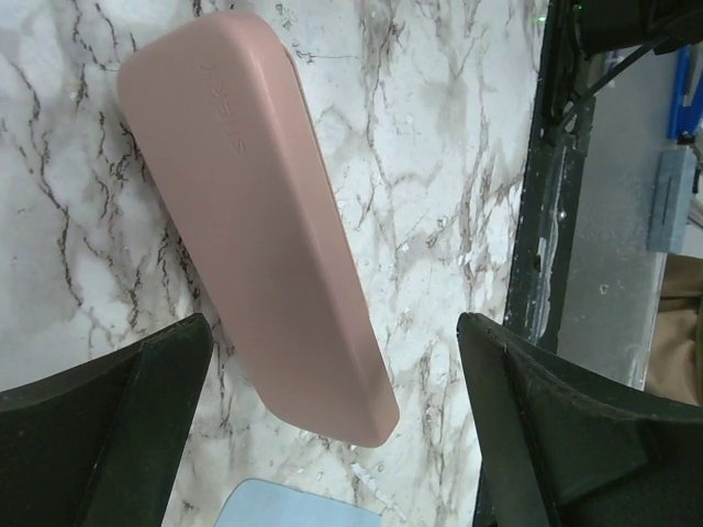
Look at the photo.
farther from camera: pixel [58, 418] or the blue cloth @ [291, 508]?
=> blue cloth @ [291, 508]
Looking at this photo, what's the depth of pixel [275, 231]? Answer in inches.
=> 5.4
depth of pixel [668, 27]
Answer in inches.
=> 13.3
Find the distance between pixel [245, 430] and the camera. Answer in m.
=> 0.223
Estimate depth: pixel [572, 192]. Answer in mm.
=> 464
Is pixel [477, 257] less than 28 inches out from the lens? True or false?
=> True
